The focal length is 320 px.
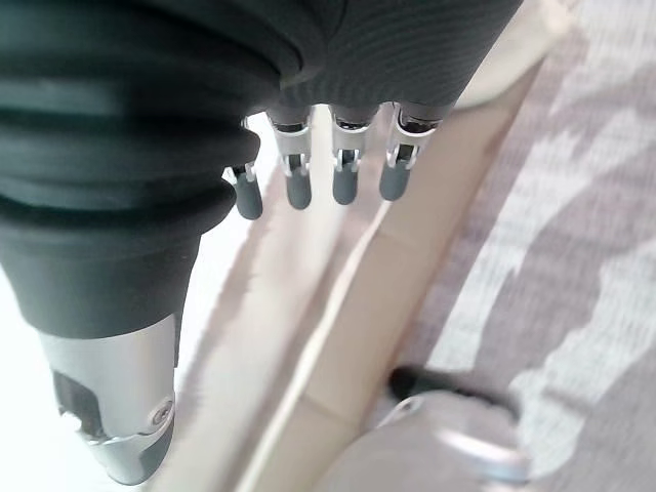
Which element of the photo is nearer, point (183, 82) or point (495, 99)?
point (183, 82)

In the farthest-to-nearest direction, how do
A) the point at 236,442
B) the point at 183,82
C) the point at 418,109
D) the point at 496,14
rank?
the point at 236,442, the point at 418,109, the point at 496,14, the point at 183,82

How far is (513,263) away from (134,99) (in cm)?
68.0

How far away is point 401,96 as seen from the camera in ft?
0.31

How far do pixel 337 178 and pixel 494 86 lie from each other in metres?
0.42

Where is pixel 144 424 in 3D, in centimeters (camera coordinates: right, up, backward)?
(-4.0, -3.9, -7.7)

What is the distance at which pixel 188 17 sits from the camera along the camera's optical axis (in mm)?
44

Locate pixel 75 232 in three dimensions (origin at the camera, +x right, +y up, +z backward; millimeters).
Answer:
(-38, 5, -51)

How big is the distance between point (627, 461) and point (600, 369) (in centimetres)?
14.2

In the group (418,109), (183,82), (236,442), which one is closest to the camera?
(183,82)

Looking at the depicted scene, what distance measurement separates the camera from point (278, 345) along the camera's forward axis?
0.36m

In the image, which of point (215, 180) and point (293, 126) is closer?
point (215, 180)

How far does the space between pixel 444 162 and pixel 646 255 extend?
1.371ft

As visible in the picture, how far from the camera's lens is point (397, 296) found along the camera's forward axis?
43.3 cm

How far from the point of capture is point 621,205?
0.58 metres

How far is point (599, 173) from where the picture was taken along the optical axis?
0.60 m

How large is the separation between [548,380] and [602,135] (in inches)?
18.85

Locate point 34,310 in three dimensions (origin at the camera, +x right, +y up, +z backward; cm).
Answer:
(-5.2, -0.9, -6.0)

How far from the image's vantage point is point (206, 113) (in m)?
0.06

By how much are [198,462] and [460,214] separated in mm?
440

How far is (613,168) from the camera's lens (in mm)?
599

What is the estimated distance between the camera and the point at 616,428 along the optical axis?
502mm

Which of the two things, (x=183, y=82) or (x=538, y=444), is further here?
(x=538, y=444)
